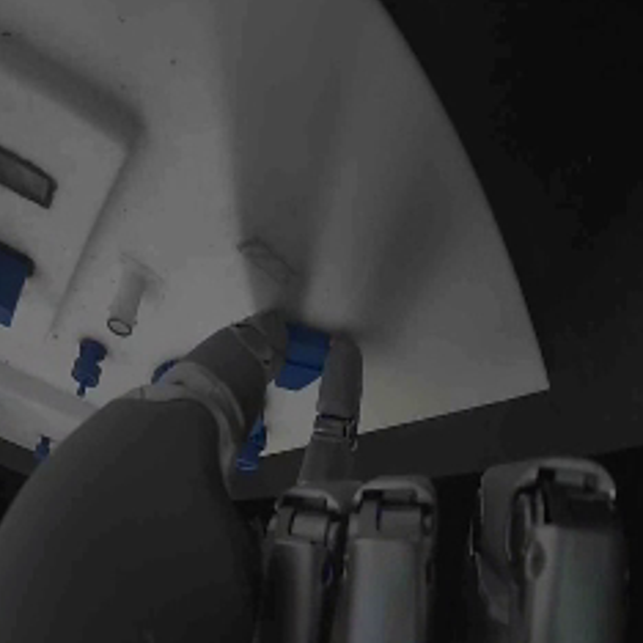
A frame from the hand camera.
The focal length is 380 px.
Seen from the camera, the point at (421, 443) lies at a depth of 22.0 centimeters.
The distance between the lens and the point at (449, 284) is 11.7 centimeters.
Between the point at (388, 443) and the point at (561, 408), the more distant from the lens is the point at (388, 443).
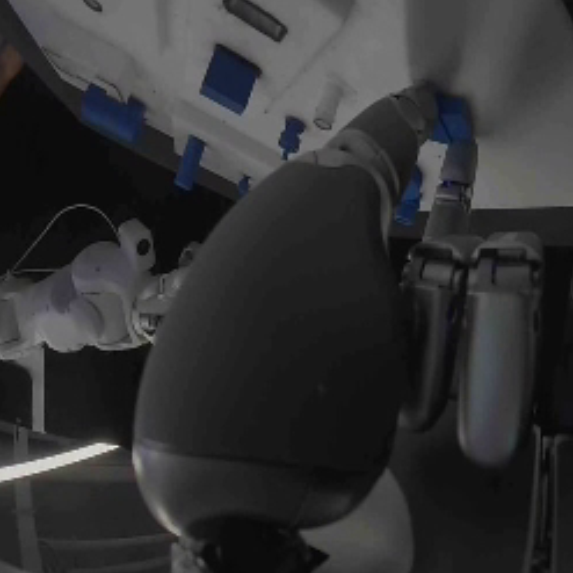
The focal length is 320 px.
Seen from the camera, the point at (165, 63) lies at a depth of 17.9 centimeters.
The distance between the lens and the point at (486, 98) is 9.3 centimeters.
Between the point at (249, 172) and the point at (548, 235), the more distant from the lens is the point at (249, 172).
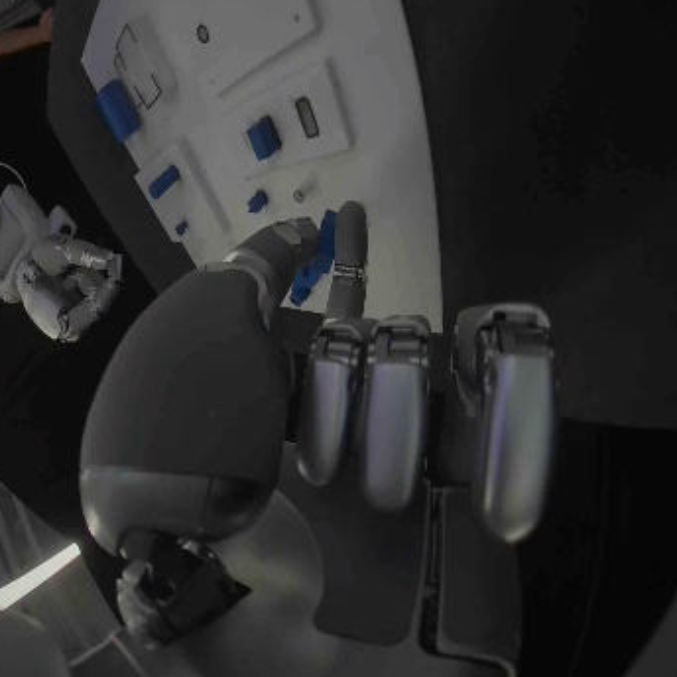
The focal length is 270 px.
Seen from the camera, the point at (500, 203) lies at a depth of 15.9 centimeters.
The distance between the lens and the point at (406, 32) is 10.6 centimeters.
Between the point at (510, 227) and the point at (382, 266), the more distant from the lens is the point at (382, 266).
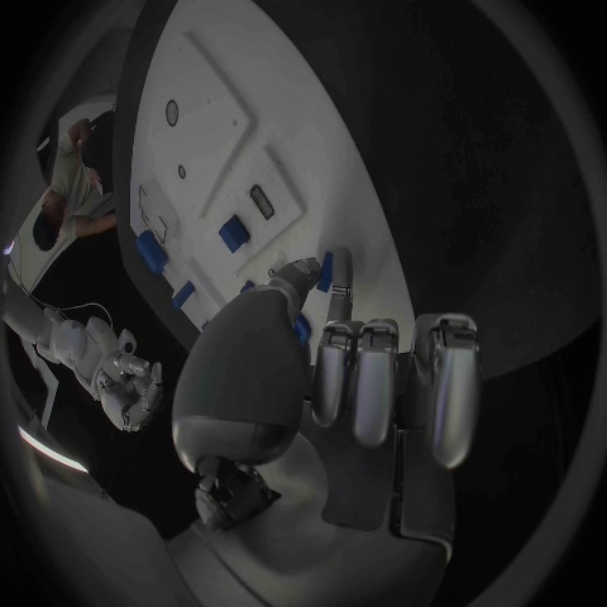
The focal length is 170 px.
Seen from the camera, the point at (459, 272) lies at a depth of 11.0 centimeters.
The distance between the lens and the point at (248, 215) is 13.7 centimeters.
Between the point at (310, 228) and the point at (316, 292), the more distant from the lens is the point at (316, 292).
